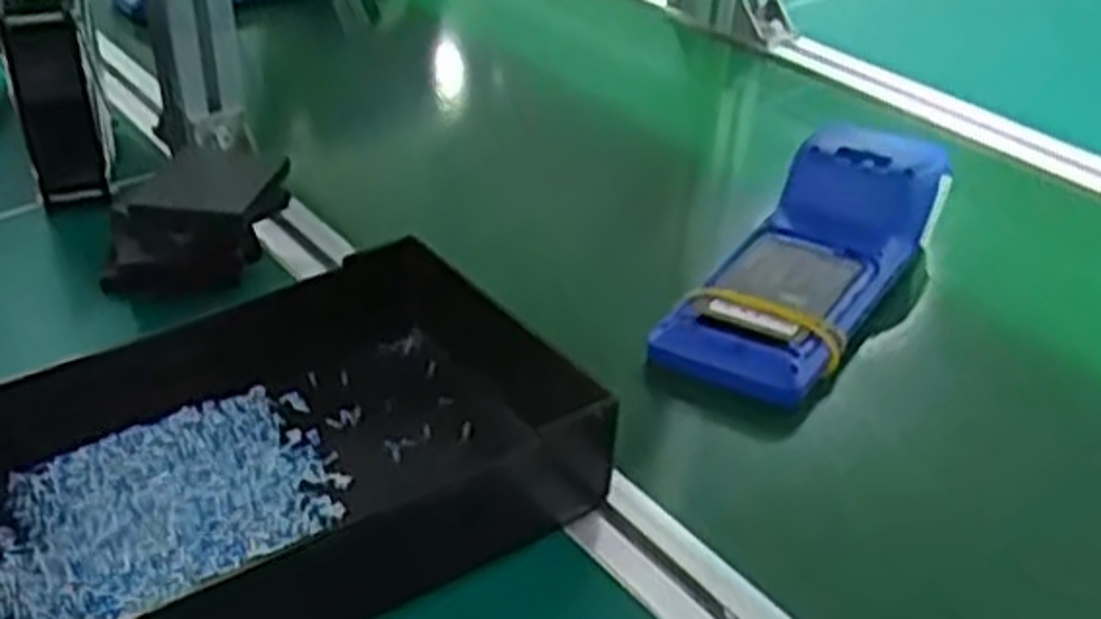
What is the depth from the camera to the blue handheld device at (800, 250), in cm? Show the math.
Edges: (913, 137), (712, 386)
Actual size parallel to the image plane: about 16.9 cm
Size in the image = sqrt((913 - 712)^2 + (386 - 137)^2) = 320 px
Focal length: about 1210 px
Depth = focal length * actual size / size in the image = 1210 * 16.9 / 320 = 63.9 cm
